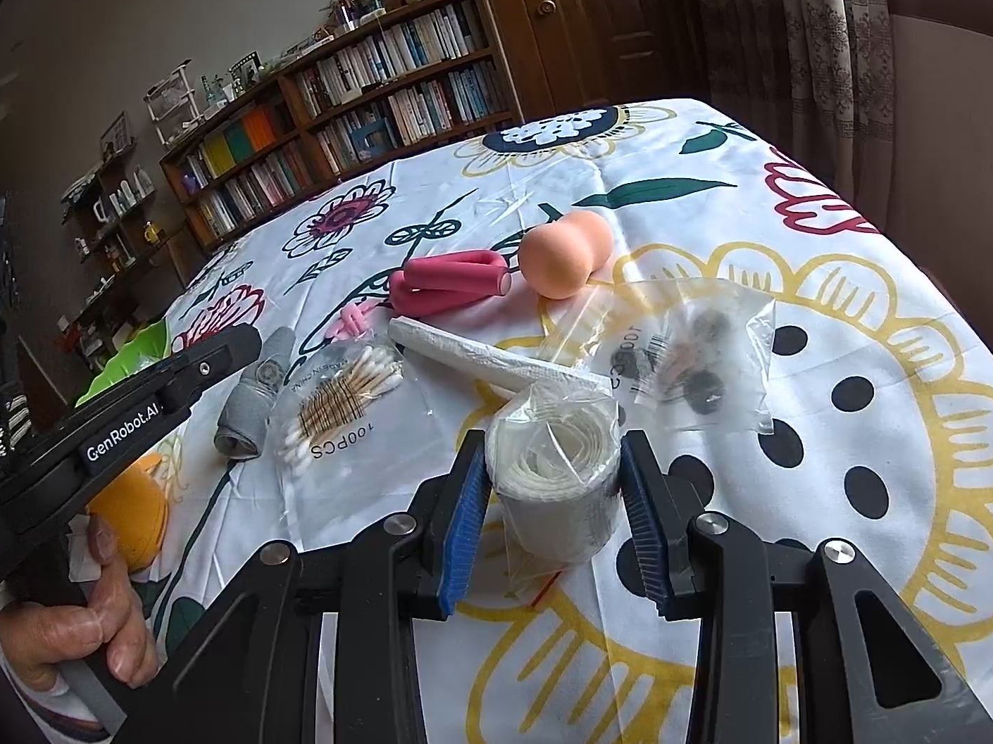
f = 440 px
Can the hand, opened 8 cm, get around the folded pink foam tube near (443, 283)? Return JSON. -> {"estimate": true}
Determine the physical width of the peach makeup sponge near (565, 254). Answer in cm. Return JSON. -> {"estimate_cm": 3.6}
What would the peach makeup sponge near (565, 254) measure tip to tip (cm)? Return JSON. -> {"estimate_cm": 5.1}
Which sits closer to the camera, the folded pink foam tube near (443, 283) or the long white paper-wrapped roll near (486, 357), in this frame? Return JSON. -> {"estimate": "long white paper-wrapped roll"}
